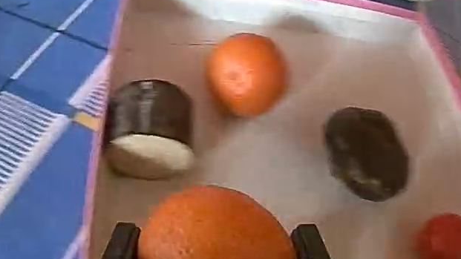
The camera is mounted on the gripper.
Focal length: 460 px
> Swinging the camera right or left would put the red tomato @ column 447, row 239 closer to the centre of view. Which is it?
right
> If the picture were mirrored vertically, on which side of the red tomato @ column 447, row 239 would the small orange fruit @ column 245, row 68 show up, right or left?
left
